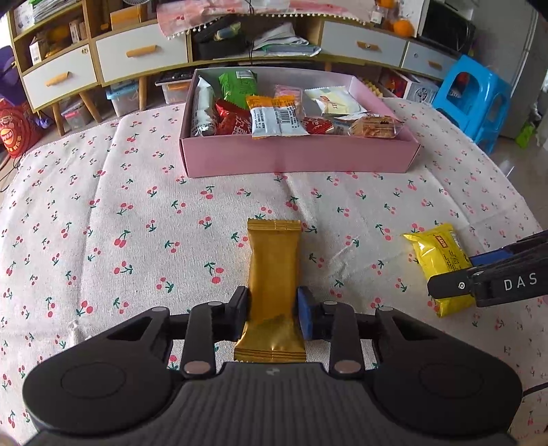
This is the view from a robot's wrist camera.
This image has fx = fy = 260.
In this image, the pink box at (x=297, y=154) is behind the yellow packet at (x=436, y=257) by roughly 51 mm.
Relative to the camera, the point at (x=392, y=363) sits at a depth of 57 mm.
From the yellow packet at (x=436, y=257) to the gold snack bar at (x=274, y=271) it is 137 mm.
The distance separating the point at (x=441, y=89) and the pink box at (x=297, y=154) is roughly 1370 mm.
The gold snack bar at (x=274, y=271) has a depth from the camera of 155 mm.
